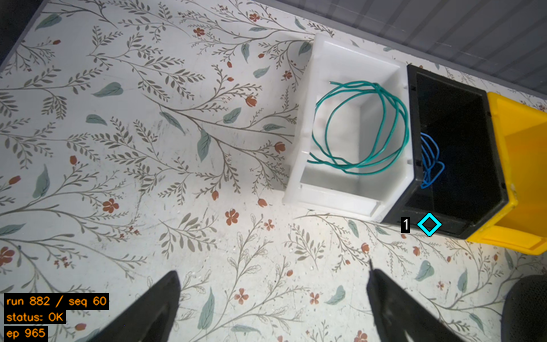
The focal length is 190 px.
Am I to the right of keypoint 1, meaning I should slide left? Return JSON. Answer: {"estimate": false}
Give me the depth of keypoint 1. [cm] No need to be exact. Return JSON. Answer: {"estimate_cm": 24}
